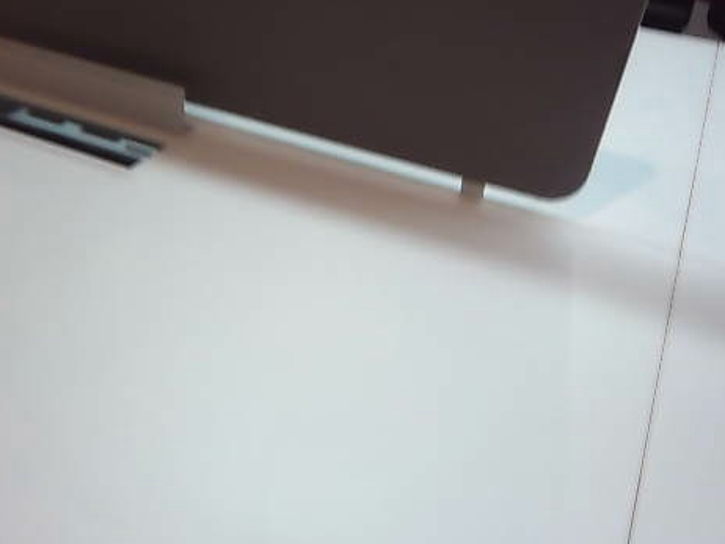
### What's the distance to pixel (38,80) from the camera position?
A) 41 centimeters
B) 82 centimeters
B

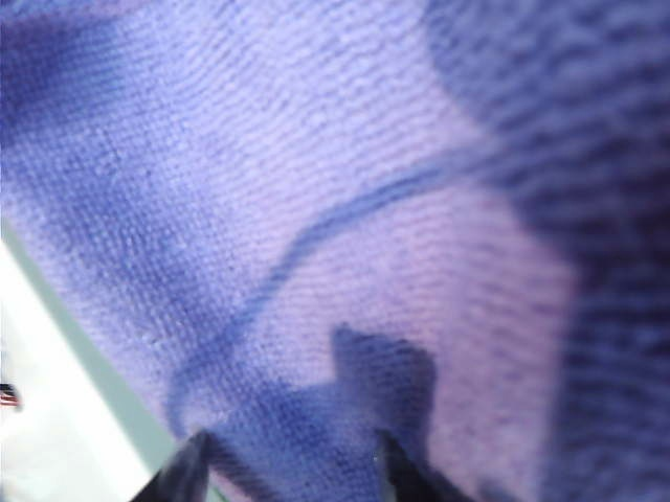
### What's the distance to pixel (38,394) from the camera position?
A) 26 centimeters
B) 38 centimeters
C) 56 centimeters
D) 82 centimeters
A

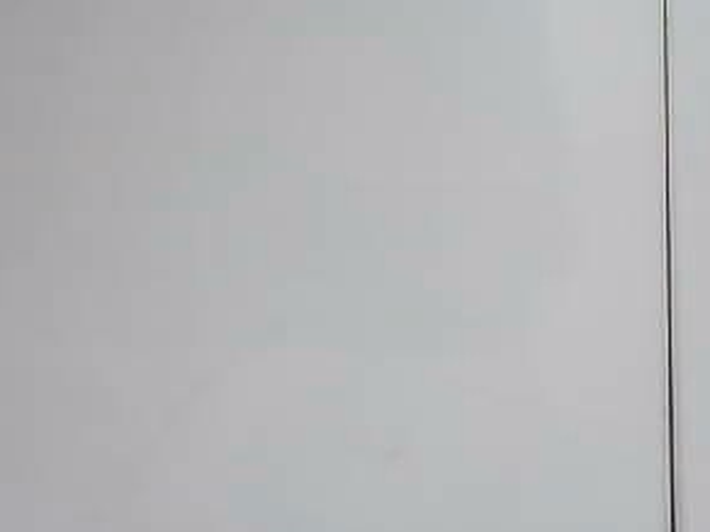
### What's the distance to pixel (523,229) from the camera position?
A) 15 centimeters
B) 31 centimeters
B

